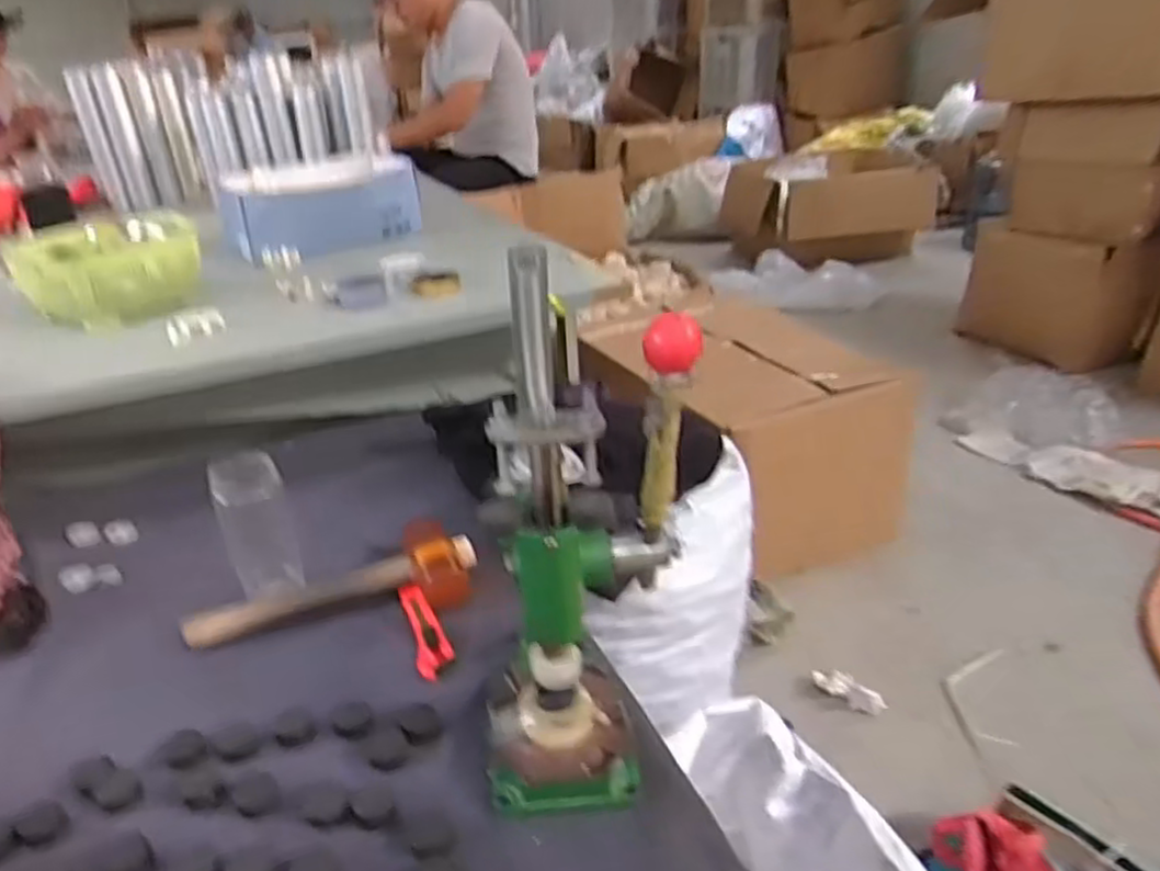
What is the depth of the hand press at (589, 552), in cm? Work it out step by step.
Endpoints: (544, 255), (491, 782)
Physical size ≈ 36.8 cm
Size in pixels = √((544 - 491)² + (782 - 255)²) = 530 px
Focal length ≈ 790 px
Depth = focal length × physical size / size in pixels = 790 × 36.8 / 530 = 54.9 cm
